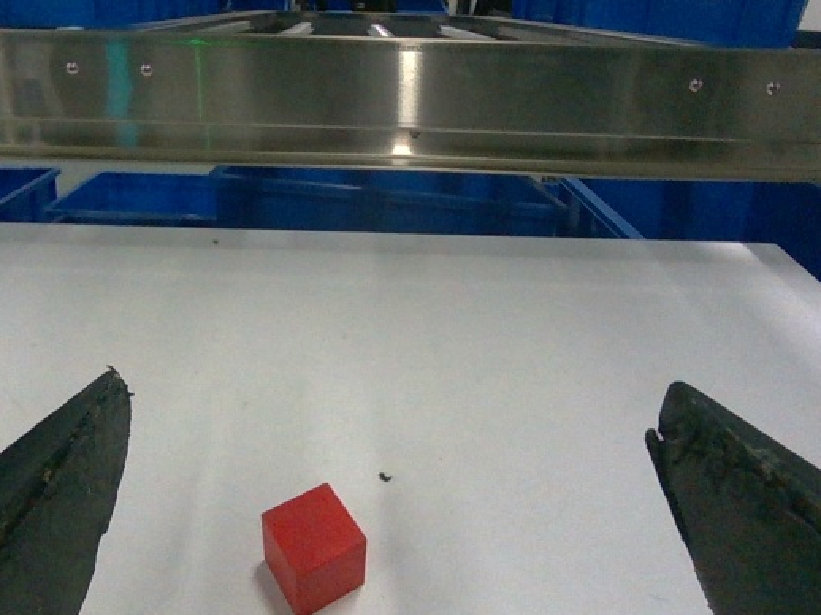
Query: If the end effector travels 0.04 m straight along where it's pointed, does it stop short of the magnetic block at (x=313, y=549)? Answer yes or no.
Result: Yes.
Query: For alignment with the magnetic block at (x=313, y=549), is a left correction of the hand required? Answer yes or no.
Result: Yes.
